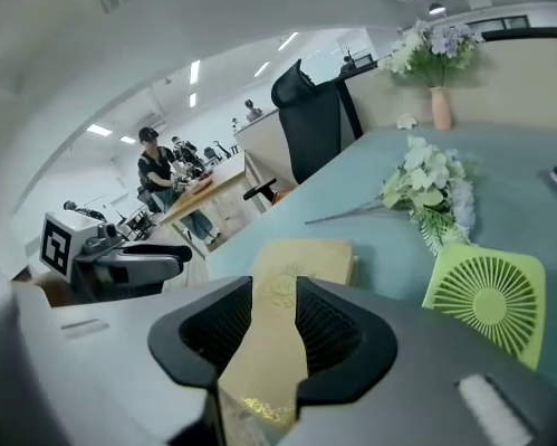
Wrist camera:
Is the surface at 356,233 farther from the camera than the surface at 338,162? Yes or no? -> no
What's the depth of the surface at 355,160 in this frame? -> around 461 mm
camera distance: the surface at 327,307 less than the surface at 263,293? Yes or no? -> yes
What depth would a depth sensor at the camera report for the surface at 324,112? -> around 566 mm
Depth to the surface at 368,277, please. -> around 213 mm
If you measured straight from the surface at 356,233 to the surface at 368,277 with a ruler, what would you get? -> around 88 mm
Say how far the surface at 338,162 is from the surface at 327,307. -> around 515 mm
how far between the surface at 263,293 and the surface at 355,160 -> around 446 mm
